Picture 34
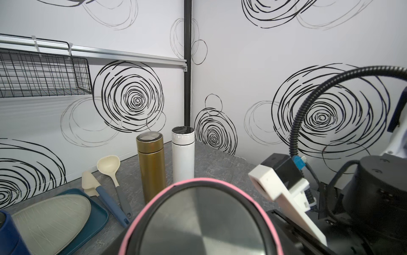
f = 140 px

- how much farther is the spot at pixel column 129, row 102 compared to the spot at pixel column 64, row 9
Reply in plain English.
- The distance from the camera to the spot at pixel column 129, row 102 minus the distance to the spot at pixel column 64, row 9 comes out to 221mm.
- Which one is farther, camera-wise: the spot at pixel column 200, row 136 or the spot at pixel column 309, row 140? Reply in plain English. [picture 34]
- Of the spot at pixel column 200, row 136 and the spot at pixel column 309, row 140, the more distant from the viewpoint is the spot at pixel column 200, row 136.
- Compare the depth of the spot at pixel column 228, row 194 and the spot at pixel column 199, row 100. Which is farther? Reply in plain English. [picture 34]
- From the camera's viewpoint, the farther of the spot at pixel column 228, row 194 and the spot at pixel column 199, row 100 is the spot at pixel column 199, row 100.
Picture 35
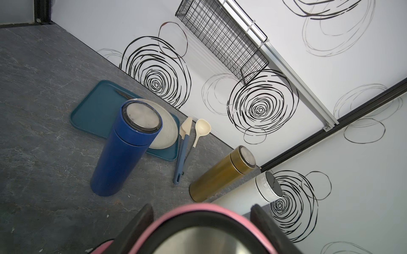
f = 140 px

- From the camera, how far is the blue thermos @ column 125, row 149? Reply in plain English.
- The blue thermos @ column 125, row 149 lies at roughly 215mm from the camera.
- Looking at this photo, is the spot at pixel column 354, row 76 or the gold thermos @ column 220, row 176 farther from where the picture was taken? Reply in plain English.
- Ranking the spot at pixel column 354, row 76 and the gold thermos @ column 220, row 176 by depth, the farther comes out as the spot at pixel column 354, row 76.
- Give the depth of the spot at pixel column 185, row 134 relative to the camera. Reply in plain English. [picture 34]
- The camera is separated from the spot at pixel column 185, row 134 by 364mm.
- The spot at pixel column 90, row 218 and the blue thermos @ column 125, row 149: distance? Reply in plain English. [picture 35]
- Measured in 3D, the distance from the spot at pixel column 90, row 218 to the blue thermos @ column 125, row 149 is 181mm.
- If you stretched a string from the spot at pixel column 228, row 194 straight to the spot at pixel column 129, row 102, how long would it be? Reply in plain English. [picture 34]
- Going straight from the spot at pixel column 228, row 194 to the spot at pixel column 129, row 102 covers 696mm.
